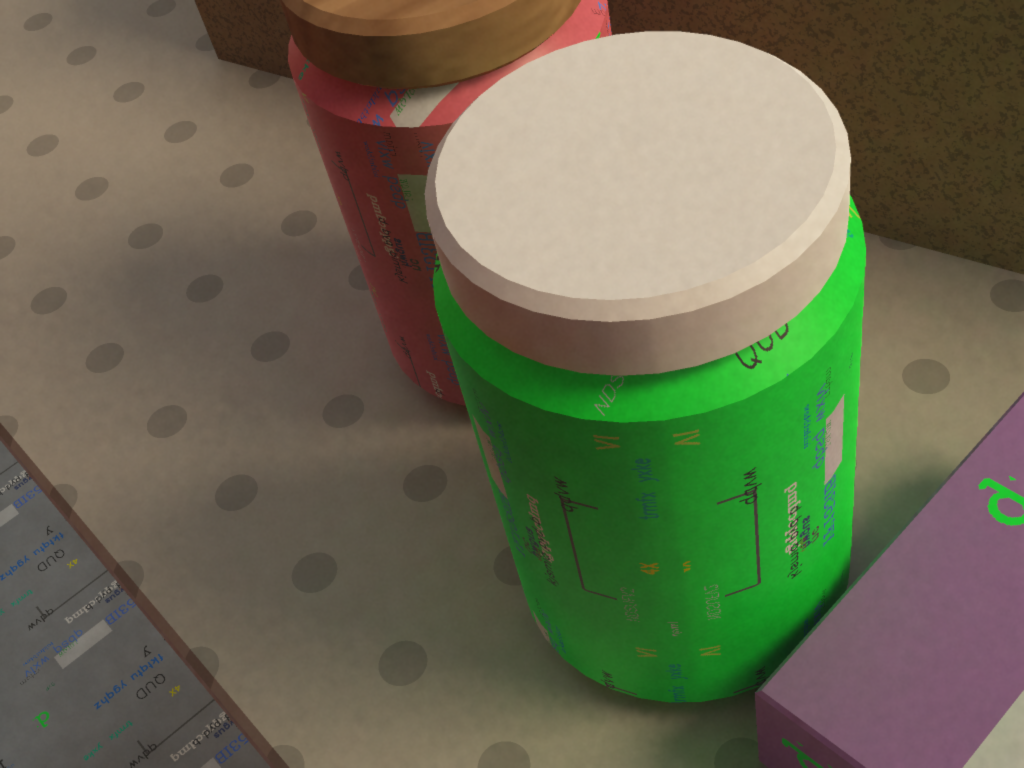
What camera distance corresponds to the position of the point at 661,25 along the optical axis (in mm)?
312

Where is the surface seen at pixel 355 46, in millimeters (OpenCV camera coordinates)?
(-27, -59, 232)

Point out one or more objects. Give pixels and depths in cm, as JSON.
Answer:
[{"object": "jar", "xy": [659, 349], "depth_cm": 17.6}]

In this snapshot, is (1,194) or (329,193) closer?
(329,193)

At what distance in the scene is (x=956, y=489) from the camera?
0.794 feet

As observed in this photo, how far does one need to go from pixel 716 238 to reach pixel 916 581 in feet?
0.292

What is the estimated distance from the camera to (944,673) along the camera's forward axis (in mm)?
220

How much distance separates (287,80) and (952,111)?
208 mm

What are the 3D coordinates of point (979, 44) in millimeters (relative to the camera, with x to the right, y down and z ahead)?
(95, -69, 270)

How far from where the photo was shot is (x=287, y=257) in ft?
1.169

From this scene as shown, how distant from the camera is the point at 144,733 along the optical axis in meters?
1.190

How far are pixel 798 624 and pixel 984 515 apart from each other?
0.127 feet

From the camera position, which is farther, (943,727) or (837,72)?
(837,72)

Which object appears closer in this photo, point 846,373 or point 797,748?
point 846,373

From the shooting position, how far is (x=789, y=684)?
0.733 feet

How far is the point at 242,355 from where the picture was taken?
1.101 ft

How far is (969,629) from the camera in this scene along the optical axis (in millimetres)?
224

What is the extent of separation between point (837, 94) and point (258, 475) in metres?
0.159
